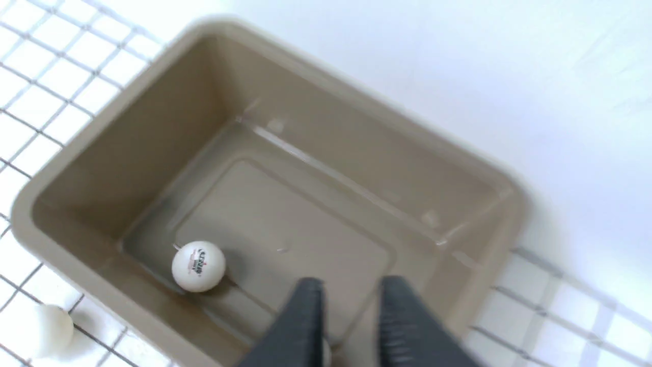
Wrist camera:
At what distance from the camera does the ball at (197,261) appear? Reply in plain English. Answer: The camera is separated from the ball at (197,261) by 14.0 in.
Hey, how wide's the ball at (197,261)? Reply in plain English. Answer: The breadth of the ball at (197,261) is about 1.6 in.
